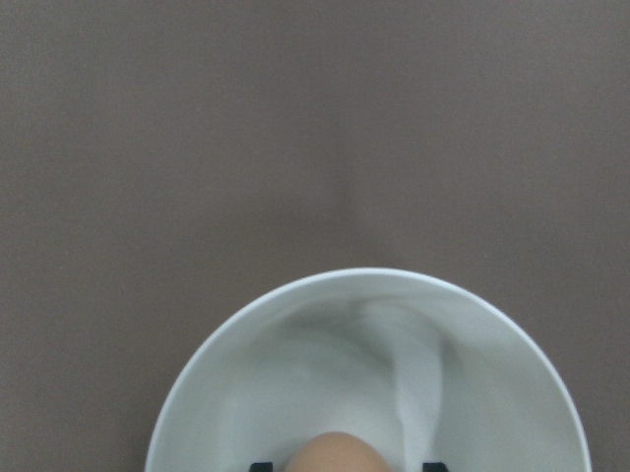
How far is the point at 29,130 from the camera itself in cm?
17.1

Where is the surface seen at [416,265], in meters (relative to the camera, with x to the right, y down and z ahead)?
(0.038, 0.010, 0.172)

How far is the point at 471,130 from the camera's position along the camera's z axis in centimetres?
17.6

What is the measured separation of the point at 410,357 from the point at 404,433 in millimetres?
27

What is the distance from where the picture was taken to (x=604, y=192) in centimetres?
17.6

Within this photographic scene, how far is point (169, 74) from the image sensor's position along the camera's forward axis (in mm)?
174

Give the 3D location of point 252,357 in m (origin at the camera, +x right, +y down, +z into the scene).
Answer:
(-0.022, 0.041, 0.156)

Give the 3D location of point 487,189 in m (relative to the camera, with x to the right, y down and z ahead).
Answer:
(0.066, -0.019, 0.175)

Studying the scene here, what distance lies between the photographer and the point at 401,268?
0.17 meters

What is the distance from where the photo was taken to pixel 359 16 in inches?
6.98

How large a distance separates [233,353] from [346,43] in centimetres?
12.2

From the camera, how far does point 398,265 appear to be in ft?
0.56

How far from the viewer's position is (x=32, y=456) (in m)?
0.16

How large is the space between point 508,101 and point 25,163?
185mm

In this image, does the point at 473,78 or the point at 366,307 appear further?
the point at 473,78

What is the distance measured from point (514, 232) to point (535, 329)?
0.123 feet

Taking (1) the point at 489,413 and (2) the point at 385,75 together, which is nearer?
(1) the point at 489,413

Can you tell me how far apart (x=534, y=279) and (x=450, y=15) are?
4.22 inches

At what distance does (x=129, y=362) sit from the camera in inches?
6.57

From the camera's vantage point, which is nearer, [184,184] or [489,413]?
[489,413]

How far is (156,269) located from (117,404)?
51 millimetres
